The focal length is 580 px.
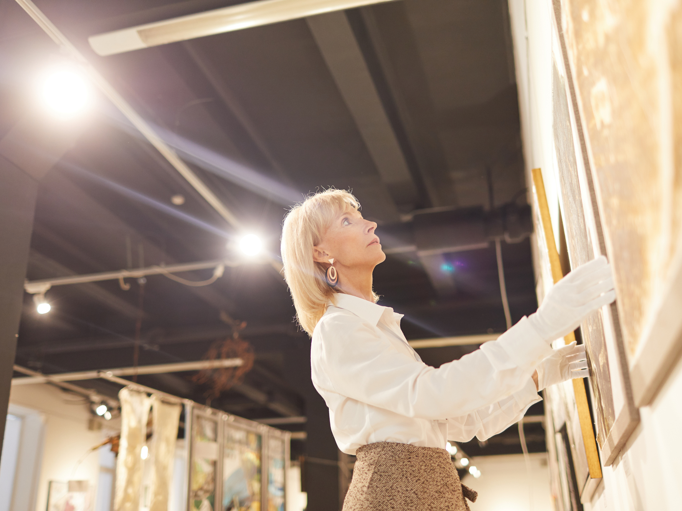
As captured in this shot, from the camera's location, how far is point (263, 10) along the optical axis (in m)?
2.76

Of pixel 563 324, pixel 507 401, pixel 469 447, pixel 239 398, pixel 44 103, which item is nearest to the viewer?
pixel 563 324

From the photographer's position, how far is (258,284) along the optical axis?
7230 mm

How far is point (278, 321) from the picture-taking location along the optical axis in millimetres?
7763

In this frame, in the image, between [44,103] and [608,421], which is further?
[44,103]

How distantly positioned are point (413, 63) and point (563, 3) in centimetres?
262

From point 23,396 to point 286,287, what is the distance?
5664 mm

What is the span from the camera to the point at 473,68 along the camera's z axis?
365cm

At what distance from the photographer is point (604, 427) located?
1.23 meters

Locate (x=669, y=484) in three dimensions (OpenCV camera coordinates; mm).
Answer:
(406, 284, 718)

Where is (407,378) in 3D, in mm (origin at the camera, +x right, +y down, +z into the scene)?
(138, 255, 1204)

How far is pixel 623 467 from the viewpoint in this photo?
1.12m

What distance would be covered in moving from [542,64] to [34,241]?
540cm

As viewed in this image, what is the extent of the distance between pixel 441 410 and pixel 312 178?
381cm

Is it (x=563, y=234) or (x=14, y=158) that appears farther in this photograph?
(x=14, y=158)

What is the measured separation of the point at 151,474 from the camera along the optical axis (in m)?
6.42

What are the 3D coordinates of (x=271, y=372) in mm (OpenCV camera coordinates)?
(-1361, 2303, 11489)

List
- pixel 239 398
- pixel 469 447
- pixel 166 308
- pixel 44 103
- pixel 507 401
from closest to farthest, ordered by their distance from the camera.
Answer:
1. pixel 507 401
2. pixel 44 103
3. pixel 166 308
4. pixel 239 398
5. pixel 469 447

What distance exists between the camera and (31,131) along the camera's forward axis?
2974 millimetres

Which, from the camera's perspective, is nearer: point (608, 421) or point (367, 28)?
point (608, 421)

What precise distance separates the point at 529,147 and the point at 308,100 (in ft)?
4.79

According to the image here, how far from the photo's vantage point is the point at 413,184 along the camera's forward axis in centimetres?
463

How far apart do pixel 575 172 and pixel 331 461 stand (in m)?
7.92
